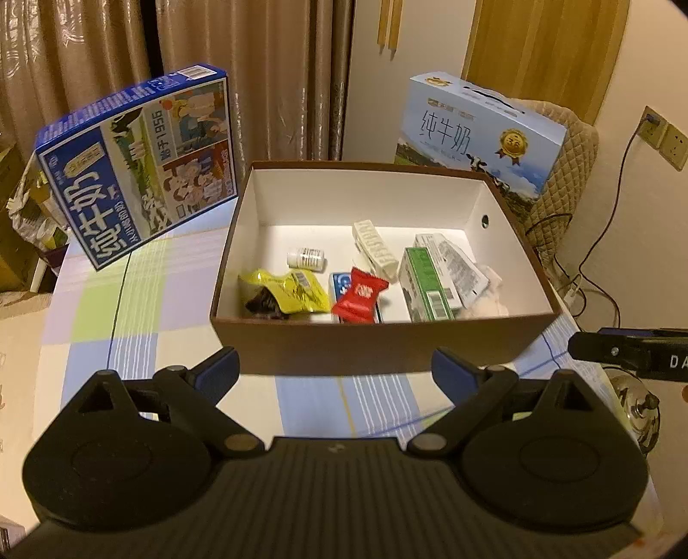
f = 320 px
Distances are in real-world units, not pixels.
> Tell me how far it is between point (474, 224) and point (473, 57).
Going straight from point (474, 224) to point (473, 57) covers 0.34m.
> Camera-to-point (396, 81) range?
From the viewpoint of this photo, point (396, 81) is 0.80m away.
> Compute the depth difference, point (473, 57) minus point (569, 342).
Behind point (569, 342), at a greater camera distance, sits point (473, 57), by 0.29m.
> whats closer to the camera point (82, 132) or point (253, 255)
Of point (253, 255) and point (82, 132), the one nearer the lens is point (82, 132).
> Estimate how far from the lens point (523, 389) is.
Point (523, 389) sits 0.08m from the camera.
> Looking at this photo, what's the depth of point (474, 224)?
The distance from the camera to point (474, 224) is 0.47m.
